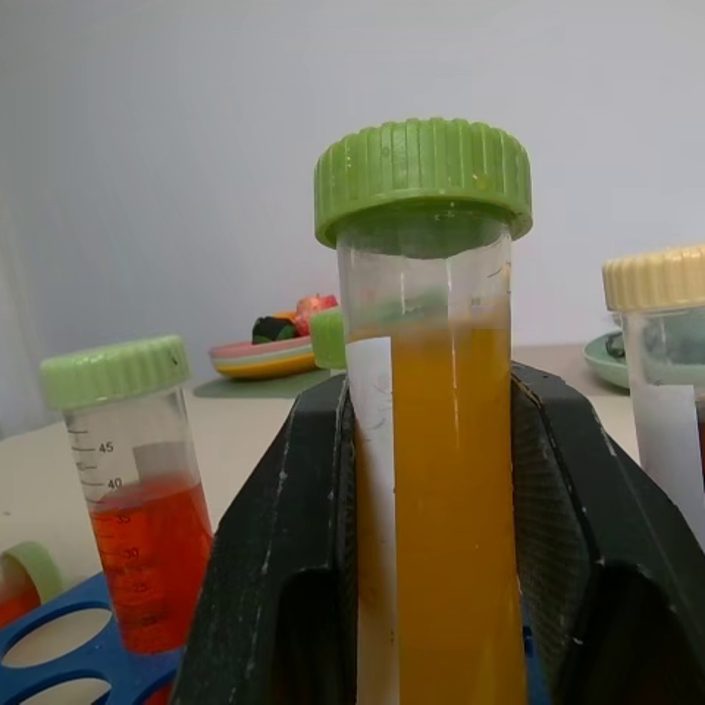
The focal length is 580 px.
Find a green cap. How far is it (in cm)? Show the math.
Location: (124, 370)
Endpoints: (109, 345), (120, 398)
Size in pixels = √((120 - 109)² + (398 - 345)²) = 54 px
Real size ≈ 1.3 cm
Distance from the camera = focal length · real size / size in pixels = 580 · 1.3 / 54 = 14.0 cm
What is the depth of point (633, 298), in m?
0.126
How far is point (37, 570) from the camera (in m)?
0.244
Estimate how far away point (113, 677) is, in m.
0.129
